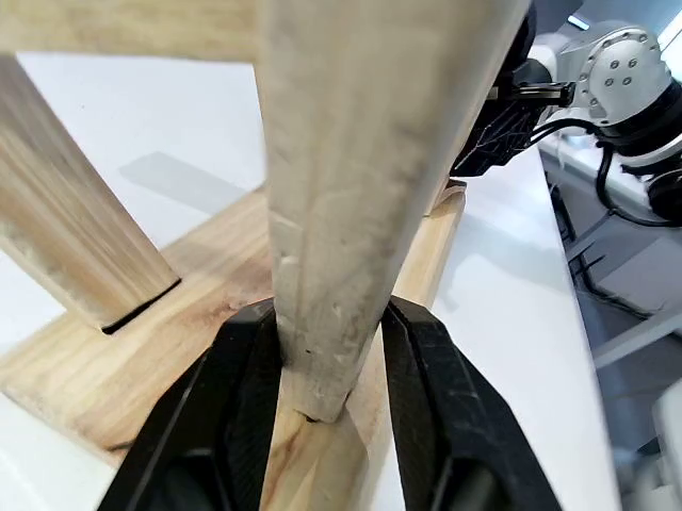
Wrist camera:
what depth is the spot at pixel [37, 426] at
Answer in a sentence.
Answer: I'd estimate 117mm.
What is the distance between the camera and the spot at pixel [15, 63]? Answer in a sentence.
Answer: That's 82mm.
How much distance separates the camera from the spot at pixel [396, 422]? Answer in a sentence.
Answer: The depth is 77mm.
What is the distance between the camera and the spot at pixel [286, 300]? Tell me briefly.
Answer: 73mm or so.
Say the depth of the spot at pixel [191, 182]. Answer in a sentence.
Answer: The spot at pixel [191, 182] sits about 251mm away.
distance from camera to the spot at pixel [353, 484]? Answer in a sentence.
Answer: I'd say 118mm.
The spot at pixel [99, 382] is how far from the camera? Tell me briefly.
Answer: 119mm, roughly.
